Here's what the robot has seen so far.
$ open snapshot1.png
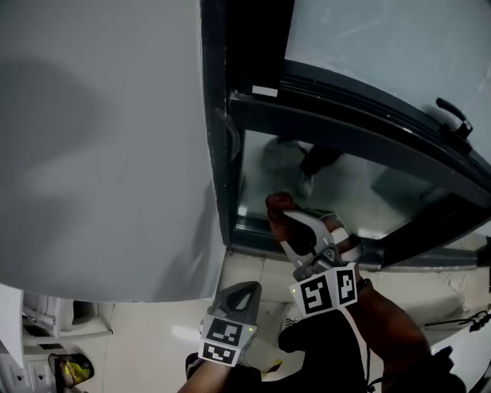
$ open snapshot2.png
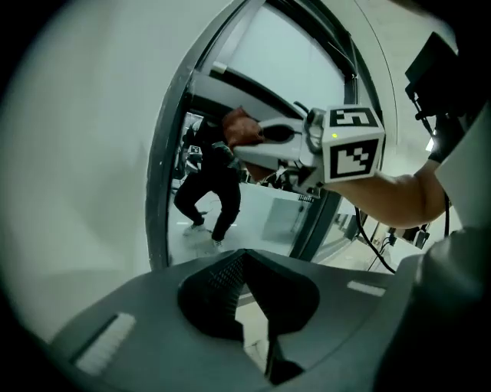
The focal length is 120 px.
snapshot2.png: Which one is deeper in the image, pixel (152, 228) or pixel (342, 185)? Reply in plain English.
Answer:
Pixel (152, 228) is the more distant one.
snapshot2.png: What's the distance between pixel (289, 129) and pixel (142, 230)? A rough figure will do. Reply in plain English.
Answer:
Roughly 37 centimetres.
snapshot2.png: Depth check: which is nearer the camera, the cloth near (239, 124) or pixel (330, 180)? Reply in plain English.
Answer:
Pixel (330, 180), by the look of it.
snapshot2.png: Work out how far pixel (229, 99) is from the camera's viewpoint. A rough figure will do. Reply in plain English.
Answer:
Somewhere near 24 centimetres.
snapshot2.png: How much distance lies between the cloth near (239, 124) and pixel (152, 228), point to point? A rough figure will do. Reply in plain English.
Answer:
30 centimetres or so.
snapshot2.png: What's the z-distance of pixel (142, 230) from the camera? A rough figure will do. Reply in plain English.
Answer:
I'd estimate 22 centimetres.
